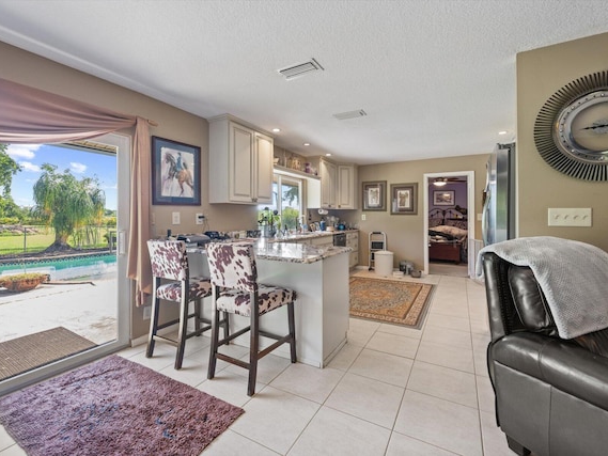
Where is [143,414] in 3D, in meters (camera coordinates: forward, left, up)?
(1.72, 0.97, -1.13)

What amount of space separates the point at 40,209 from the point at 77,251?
42cm

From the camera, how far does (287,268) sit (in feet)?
7.84

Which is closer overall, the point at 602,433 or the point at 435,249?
the point at 602,433

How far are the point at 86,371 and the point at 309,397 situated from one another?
5.72ft

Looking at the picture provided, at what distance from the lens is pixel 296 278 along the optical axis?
2355mm

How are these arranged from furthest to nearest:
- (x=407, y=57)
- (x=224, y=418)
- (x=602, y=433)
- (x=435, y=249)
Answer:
(x=435, y=249) > (x=407, y=57) > (x=224, y=418) > (x=602, y=433)

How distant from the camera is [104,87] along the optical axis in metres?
2.38

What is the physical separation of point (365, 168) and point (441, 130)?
8.41 feet

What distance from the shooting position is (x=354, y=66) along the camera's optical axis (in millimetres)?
2228

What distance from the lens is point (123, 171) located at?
8.48ft

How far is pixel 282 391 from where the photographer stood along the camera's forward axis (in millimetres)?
1953

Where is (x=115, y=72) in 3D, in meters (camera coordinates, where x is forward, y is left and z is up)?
(2.28, 1.51, 1.26)

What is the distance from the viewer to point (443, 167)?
222 inches

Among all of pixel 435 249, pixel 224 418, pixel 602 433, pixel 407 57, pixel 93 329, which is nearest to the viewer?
pixel 602 433

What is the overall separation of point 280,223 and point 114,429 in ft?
11.7

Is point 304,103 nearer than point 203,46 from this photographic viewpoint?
No

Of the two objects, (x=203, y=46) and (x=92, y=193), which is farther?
(x=92, y=193)

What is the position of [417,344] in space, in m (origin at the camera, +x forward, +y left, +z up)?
(2.67, -1.06, -1.09)

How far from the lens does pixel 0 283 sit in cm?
198

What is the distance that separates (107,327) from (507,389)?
309 centimetres

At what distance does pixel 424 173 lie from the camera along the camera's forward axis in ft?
19.1

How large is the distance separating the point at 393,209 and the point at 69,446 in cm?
585
